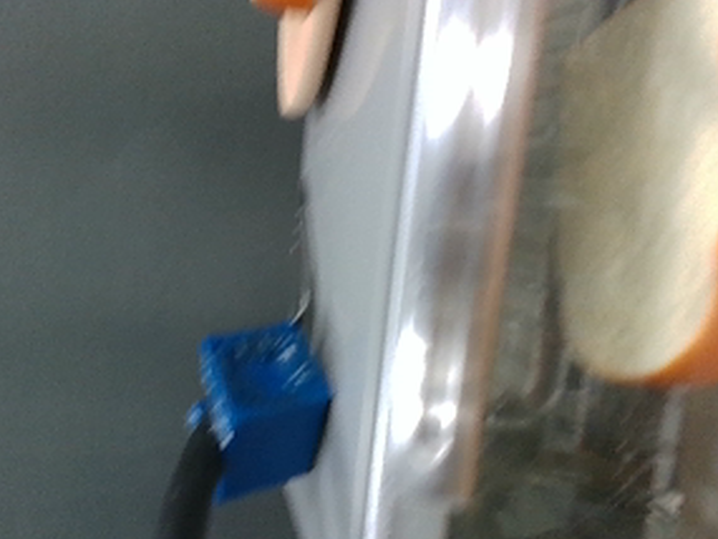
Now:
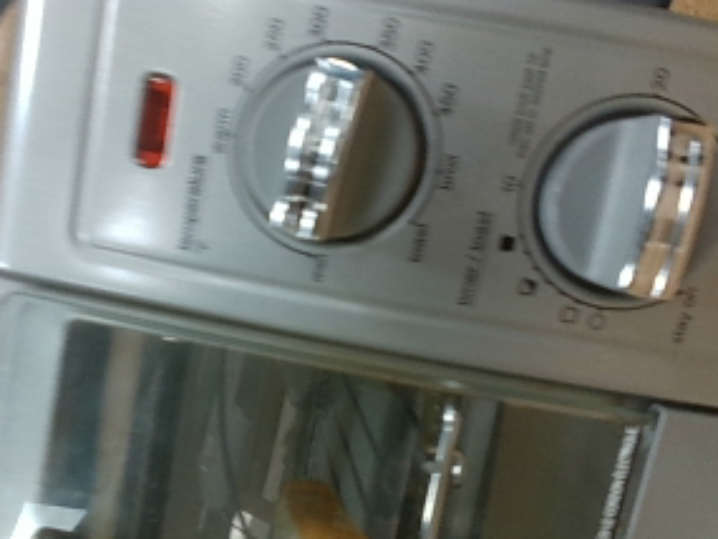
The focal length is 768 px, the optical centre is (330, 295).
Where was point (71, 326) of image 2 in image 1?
out of view
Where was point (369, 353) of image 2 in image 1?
out of view
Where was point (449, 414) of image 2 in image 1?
out of view
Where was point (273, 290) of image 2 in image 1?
out of view
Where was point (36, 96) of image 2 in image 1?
out of view
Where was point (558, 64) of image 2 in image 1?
out of view
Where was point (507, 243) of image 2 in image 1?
out of view
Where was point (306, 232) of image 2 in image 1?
out of view
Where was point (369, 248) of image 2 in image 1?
out of view
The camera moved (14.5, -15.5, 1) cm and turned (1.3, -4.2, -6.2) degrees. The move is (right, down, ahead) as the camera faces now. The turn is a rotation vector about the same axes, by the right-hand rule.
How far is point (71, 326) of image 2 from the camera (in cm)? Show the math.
Match in image 1: out of view, so can't triangulate
Depth by eye ≈ 17.7 cm
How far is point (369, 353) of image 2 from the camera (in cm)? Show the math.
Match in image 1: out of view, so can't triangulate
Depth by eye ≈ 16.7 cm
